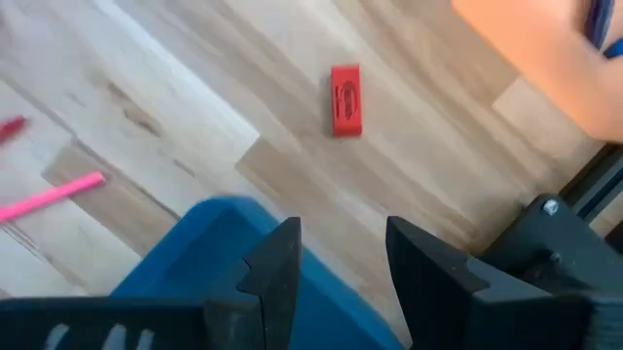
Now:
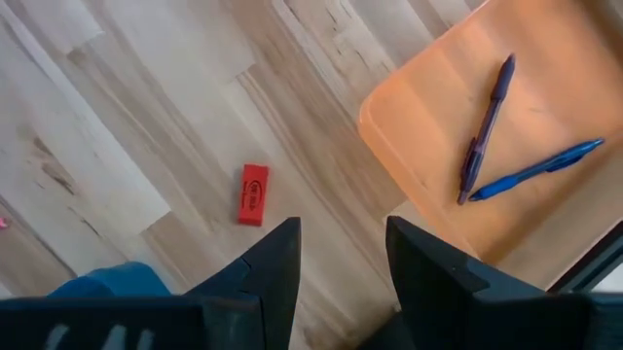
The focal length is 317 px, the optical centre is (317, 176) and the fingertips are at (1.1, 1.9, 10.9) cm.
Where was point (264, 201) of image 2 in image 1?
[360, 106]
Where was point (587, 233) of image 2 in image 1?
out of view
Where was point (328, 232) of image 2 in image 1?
[434, 130]
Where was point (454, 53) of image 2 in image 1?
out of view
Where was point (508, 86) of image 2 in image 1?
out of view
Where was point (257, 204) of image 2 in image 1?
[353, 111]
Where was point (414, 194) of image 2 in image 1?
[530, 63]
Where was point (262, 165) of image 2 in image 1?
[352, 64]
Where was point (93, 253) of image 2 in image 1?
[192, 192]
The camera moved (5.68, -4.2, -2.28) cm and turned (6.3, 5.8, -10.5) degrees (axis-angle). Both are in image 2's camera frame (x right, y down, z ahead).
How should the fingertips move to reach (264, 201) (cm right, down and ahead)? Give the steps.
Same point in image 1: (360, 106)
Lens distortion: small
With the camera's turn undone = (360, 106) rotated by (-6.3, -5.8, 10.5) degrees = (336, 148)
Disparity in x = 336 - 264 = 72 px
Pixels from centre = 336 - 317 = 19 px
Depth = (focal length * move right - pixels from centre * move ahead) / disparity = (317 * 5.68 - 19 * (-2.28)) / 72 = (1800.56 - (-43.32)) / 72 = 1843.88 / 72 = 25.6 cm
Right of the camera = (x - centre x) * depth / focal length = (264 - 317) * 25.6 / 317 = -4.3 cm
Down from the camera = (y - centre y) * depth / focal length = (201 - 176) * 25.6 / 317 = 2.0 cm
From the fingertips = (right, down, depth) - fingertips = (-4.3, 2.0, 25.6) - (1.1, 1.9, 10.9) = (-5.4, 0.1, 14.7) cm
Between the fingers? no
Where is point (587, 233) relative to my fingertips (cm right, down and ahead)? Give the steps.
Same point in image 1: out of view, so can't triangulate
Depth by eye: about 26.0 cm
Right of the camera: about 22.5 cm
Down from the camera: about 4.8 cm
From the fingertips = (right, down, depth) - fingertips = (22.5, 4.8, 26.0) - (1.1, 1.9, 10.9) = (21.4, 2.9, 15.1) cm
Between the fingers? no
